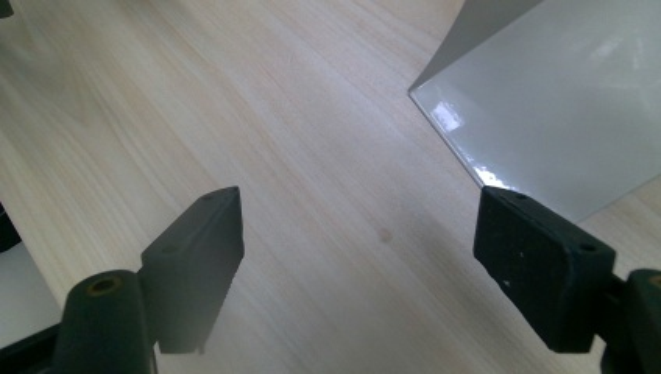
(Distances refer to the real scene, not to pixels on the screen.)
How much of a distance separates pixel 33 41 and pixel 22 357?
0.805 feet

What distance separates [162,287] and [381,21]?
0.500 ft

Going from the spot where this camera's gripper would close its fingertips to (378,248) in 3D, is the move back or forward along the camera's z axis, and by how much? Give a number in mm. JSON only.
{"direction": "forward", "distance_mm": 35}

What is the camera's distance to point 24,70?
0.700ft

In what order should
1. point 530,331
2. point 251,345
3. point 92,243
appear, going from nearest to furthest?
point 530,331 < point 251,345 < point 92,243

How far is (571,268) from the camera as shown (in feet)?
0.21

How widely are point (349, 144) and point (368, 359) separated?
0.308ft

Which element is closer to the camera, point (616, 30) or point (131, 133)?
point (616, 30)

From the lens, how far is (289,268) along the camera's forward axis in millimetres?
155

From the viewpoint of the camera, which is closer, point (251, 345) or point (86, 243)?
point (251, 345)

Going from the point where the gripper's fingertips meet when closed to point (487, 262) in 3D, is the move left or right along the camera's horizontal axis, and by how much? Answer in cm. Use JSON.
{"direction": "right", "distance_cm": 3.5}

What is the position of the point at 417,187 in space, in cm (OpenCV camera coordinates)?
(3.8, 0.1, 14.8)

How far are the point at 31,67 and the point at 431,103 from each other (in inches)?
9.60

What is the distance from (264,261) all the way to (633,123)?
0.16 metres

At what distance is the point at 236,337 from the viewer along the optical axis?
0.15 m

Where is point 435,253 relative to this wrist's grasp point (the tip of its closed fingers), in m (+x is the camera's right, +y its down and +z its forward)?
(0.036, 0.022, 0.030)

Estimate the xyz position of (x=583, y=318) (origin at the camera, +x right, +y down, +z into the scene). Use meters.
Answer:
(0.052, 0.027, 0.068)

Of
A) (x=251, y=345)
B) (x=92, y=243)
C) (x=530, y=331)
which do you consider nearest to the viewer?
(x=530, y=331)

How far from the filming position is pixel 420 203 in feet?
0.48

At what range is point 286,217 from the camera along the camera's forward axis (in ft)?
0.52

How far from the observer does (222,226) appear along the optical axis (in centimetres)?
8.4

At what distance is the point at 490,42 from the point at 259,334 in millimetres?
167

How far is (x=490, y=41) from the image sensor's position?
151 millimetres

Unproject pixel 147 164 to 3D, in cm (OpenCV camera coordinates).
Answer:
(-9.8, -1.2, 18.1)

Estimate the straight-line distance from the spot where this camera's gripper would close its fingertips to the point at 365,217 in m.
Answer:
0.04

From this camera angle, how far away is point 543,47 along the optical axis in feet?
0.48

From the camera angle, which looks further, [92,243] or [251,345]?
[92,243]
